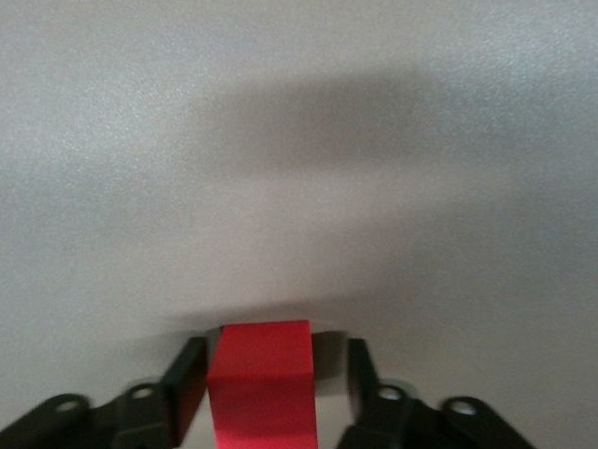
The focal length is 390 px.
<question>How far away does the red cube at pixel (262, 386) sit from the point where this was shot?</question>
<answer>12.2 centimeters.</answer>
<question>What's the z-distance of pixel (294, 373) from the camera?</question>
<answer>12.2 centimeters.</answer>
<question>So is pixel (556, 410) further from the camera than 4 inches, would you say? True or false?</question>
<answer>True.</answer>
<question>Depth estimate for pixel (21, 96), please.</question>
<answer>13.4 centimeters.</answer>
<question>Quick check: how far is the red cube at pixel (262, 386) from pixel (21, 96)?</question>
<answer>12.8 centimeters.</answer>
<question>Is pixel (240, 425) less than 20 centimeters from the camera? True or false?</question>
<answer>True.</answer>
